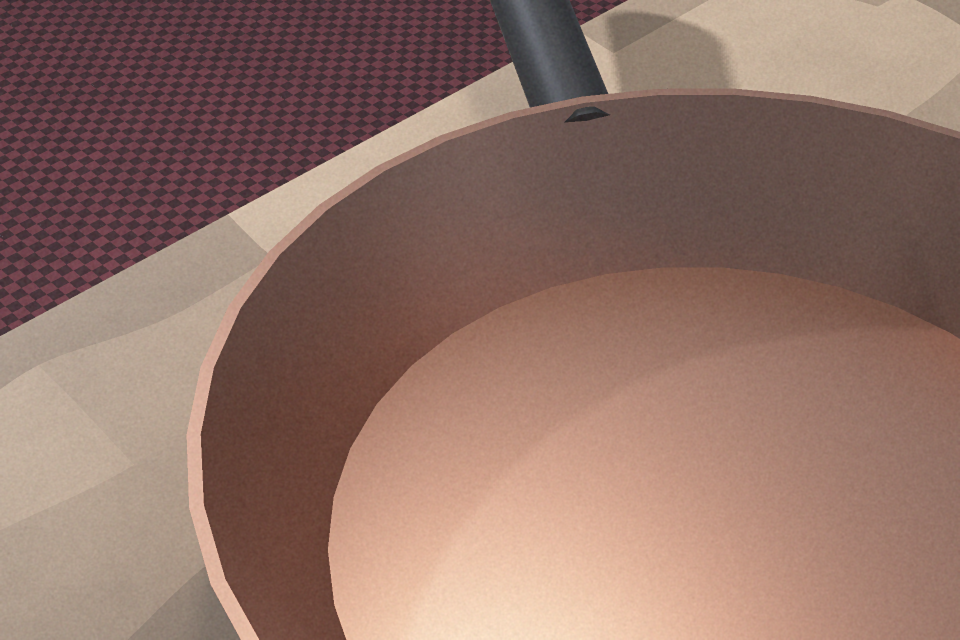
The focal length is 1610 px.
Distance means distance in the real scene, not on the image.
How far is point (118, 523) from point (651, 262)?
0.160 metres

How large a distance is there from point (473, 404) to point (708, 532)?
0.070 meters

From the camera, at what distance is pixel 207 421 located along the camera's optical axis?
13.73 inches

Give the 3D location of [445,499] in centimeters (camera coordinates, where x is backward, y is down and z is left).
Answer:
(-38.4, 4.3, 0.8)

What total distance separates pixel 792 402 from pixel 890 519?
43 mm

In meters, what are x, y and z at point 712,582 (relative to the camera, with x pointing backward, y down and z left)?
(-0.364, 0.059, -0.053)

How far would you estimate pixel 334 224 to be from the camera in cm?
40.2

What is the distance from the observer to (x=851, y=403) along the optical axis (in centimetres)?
40.6

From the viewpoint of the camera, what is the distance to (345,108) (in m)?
1.704

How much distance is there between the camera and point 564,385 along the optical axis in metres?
0.412

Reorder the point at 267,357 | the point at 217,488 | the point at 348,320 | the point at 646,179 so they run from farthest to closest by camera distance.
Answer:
1. the point at 646,179
2. the point at 348,320
3. the point at 267,357
4. the point at 217,488

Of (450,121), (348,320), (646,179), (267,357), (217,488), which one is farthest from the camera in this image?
(450,121)

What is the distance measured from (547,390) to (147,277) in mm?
122

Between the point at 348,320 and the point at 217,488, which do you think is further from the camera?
the point at 348,320

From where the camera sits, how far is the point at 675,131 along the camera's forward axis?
43.8 centimetres

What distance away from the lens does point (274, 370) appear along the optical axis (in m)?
0.379

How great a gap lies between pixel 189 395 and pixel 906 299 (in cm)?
19.2

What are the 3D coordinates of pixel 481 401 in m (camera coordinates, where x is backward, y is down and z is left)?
(-0.408, 0.021, 0.000)

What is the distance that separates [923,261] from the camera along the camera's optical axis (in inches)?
16.82

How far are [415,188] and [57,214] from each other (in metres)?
1.228

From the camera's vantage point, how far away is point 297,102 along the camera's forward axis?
1713mm

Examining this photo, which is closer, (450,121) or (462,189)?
(462,189)

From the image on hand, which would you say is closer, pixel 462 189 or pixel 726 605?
pixel 726 605
